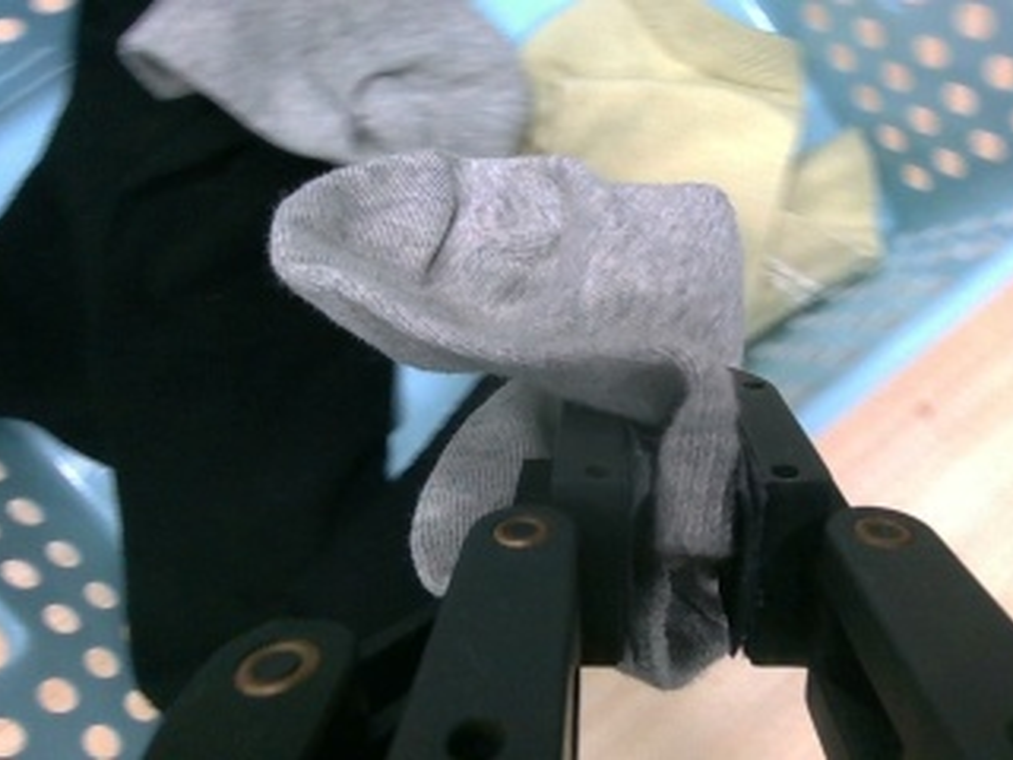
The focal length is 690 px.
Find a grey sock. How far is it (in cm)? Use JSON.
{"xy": [362, 80], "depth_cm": 18.8}
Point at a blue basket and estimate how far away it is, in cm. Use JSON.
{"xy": [973, 87], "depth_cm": 18.3}
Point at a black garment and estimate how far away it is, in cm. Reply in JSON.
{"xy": [121, 330], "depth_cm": 19.6}
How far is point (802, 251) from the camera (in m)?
0.21
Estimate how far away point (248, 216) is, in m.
0.20
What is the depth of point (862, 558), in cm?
6.6
